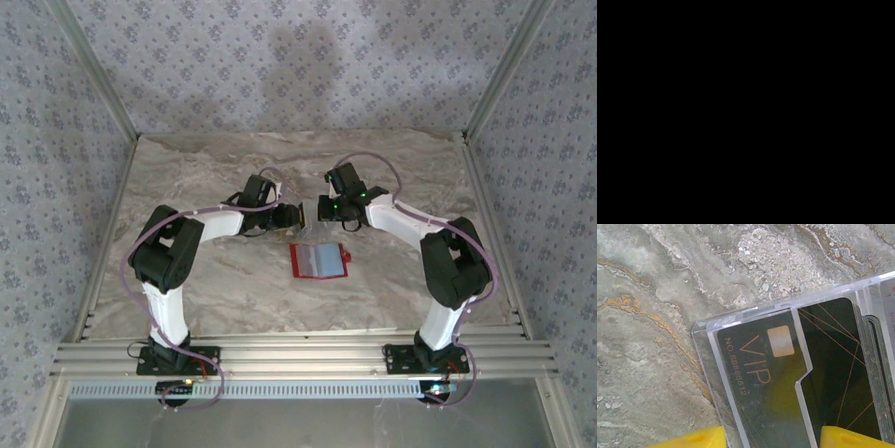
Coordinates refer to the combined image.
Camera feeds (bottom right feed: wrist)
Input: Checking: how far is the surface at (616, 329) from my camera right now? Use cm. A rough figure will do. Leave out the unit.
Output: 10
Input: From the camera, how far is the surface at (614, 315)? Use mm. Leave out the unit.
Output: 96
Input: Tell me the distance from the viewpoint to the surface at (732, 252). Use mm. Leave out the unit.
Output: 123
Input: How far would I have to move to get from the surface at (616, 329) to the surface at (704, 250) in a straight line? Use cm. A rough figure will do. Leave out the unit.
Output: 5
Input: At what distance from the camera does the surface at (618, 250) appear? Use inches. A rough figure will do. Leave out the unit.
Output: 4
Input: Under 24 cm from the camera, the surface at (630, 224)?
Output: yep
